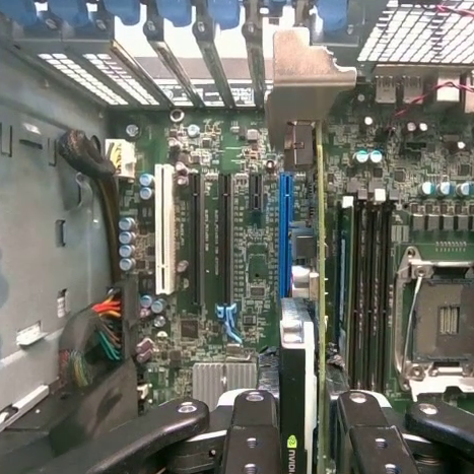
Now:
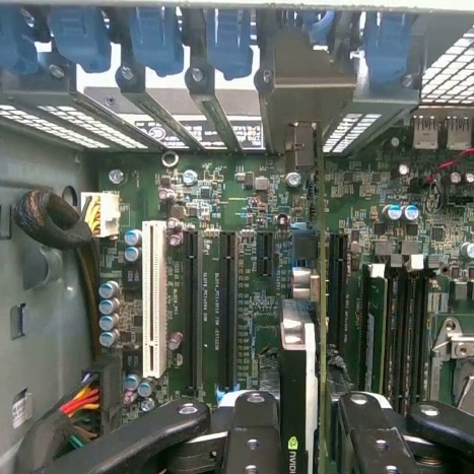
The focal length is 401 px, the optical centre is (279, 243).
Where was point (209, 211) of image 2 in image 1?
[209, 158]
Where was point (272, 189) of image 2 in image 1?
[261, 139]
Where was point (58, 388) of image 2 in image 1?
[88, 297]
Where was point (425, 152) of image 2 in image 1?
[388, 107]
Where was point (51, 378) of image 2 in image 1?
[82, 288]
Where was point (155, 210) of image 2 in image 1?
[165, 158]
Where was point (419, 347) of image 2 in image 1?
[385, 271]
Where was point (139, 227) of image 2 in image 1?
[151, 172]
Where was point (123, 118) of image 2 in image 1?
[143, 69]
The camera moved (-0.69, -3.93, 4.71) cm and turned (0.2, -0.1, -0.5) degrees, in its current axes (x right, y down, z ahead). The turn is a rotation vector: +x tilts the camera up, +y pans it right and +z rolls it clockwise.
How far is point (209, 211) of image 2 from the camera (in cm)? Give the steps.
Same point in image 1: (209, 158)
Lens distortion: small
Without the rotation = (209, 158) rotated by (-0.2, 0.1, 0.5) degrees = (211, 159)
Shift in y = 159 - 211 = -52 px
Pixels from centre = 159 - 243 = -84 px
Depth = (focal length · move down - pixels from centre · move ahead) / shift = (401 · (-3.93) - (-84) · 4.71) / (-52) = (-1575.93 - (-395.64)) / (-52) = -1180.29 / (-52) = 22.7 cm
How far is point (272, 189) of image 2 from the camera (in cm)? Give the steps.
Same point in image 1: (261, 139)
Lens distortion: small
Without the rotation = (261, 139) rotated by (-0.2, 0.1, 0.5) degrees = (263, 140)
Shift in y = 140 - 189 = -49 px
Pixels from centre = 140 - 243 = -103 px
Depth = (focal length · move down - pixels from centre · move ahead) / shift = (401 · (-3.93) - (-103) · 4.71) / (-49) = (-1575.93 - (-485.13)) / (-49) = -1090.8 / (-49) = 22.3 cm
